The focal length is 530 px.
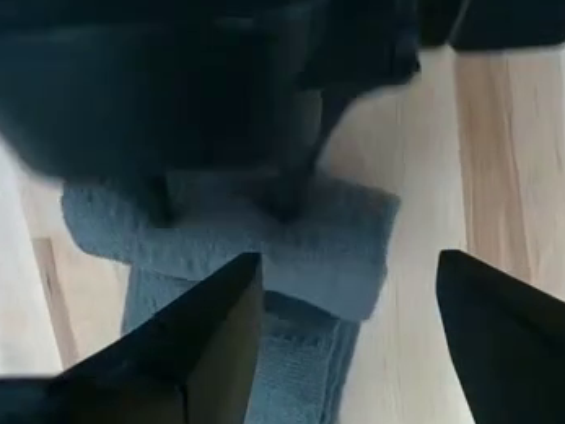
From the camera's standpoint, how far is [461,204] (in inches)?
9.51

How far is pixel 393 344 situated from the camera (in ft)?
0.87

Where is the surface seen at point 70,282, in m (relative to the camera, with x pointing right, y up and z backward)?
(-0.112, -0.037, -0.287)

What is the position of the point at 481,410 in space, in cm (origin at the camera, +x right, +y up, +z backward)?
(3.2, -3.2, -8.6)

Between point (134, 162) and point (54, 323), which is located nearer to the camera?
point (134, 162)

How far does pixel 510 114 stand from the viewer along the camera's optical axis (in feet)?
0.75

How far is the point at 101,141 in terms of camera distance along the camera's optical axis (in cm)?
8.9

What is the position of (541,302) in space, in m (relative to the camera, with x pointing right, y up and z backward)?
(0.040, -0.014, -0.080)

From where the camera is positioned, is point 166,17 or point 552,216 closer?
point 166,17

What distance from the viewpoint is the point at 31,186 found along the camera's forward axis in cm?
27.6

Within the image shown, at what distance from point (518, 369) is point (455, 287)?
0.02m

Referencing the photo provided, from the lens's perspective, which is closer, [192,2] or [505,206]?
[192,2]

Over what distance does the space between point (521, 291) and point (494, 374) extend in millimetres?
14

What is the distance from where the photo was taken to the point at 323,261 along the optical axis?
0.703ft

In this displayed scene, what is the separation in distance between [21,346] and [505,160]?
10.74 inches

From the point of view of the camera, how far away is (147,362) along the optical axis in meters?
0.06

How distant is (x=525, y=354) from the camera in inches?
2.85

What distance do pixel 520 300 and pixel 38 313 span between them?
276 mm

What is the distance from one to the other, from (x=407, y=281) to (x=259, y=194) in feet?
0.29

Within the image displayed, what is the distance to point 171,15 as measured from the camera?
0.07m
